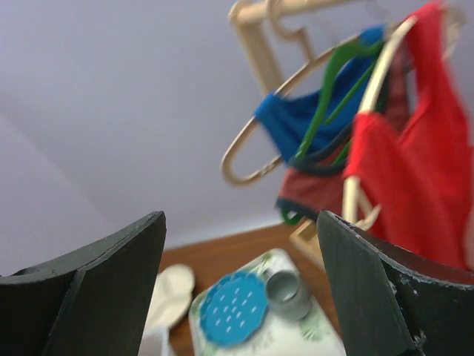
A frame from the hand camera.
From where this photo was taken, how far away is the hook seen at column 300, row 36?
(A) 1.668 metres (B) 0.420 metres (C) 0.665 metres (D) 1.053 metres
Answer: B
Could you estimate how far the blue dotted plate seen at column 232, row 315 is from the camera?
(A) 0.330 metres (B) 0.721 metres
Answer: B
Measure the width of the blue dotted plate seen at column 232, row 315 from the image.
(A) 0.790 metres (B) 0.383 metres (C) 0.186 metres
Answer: C
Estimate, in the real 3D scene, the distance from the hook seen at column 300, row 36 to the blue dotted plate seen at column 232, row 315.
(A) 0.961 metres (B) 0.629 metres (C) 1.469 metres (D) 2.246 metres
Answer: B
